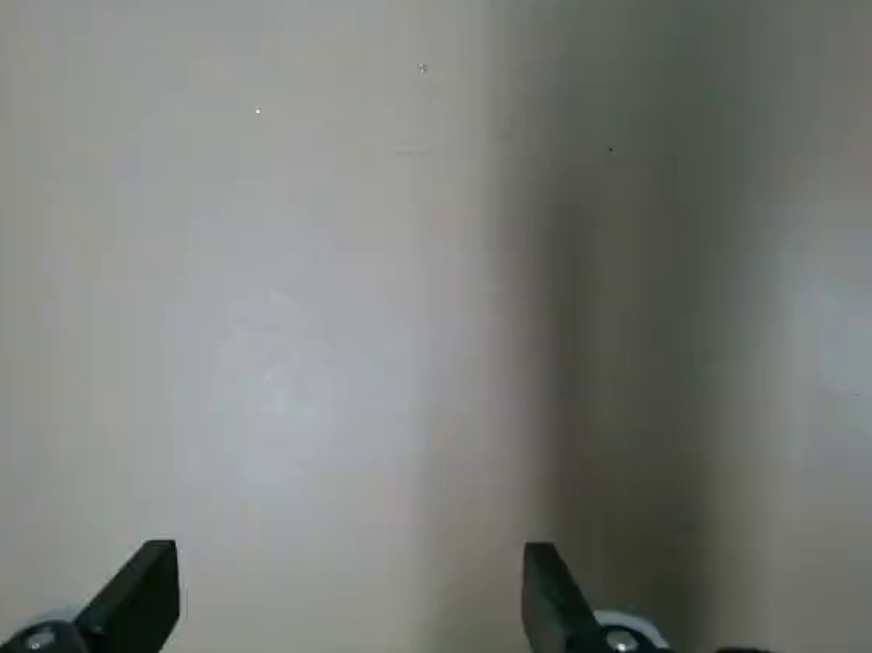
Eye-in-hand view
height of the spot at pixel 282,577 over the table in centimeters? 0.0
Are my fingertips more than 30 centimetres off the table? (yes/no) Yes
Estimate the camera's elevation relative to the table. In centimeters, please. 58.3
